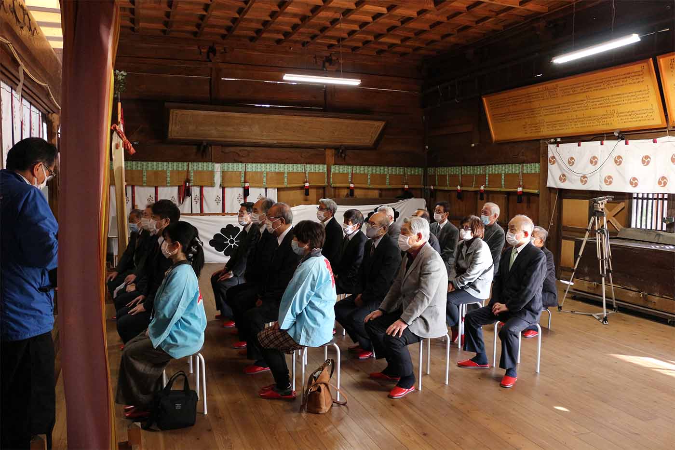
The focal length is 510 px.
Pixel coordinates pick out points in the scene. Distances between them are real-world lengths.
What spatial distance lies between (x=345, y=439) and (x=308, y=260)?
1.30 meters

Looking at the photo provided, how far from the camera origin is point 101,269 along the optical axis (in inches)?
76.7

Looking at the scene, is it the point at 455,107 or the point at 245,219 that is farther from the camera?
the point at 455,107

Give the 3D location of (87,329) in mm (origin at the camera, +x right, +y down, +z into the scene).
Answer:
(-939, 394, 1928)

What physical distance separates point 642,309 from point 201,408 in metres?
5.75

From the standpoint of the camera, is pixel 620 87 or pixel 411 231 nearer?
pixel 411 231

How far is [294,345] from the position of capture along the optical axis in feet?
12.9

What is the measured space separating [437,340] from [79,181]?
15.2 feet

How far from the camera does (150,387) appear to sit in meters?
3.68

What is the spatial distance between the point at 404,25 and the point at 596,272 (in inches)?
220

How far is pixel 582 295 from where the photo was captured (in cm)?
755

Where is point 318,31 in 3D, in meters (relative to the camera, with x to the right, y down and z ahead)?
(-0.37, -3.88, 10.26)

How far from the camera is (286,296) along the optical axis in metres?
3.93

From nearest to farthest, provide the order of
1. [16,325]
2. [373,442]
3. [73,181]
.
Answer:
1. [73,181]
2. [16,325]
3. [373,442]

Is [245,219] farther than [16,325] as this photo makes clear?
Yes

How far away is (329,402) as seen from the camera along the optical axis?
12.8ft

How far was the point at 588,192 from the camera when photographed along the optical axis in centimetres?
858

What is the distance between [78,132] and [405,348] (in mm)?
3123

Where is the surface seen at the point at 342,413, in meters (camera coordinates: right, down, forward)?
(0.04, 1.43, 3.90)

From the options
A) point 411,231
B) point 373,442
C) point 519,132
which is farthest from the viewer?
point 519,132

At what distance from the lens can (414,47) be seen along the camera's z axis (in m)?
11.5

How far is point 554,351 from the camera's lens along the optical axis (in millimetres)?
5402

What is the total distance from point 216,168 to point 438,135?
527 centimetres
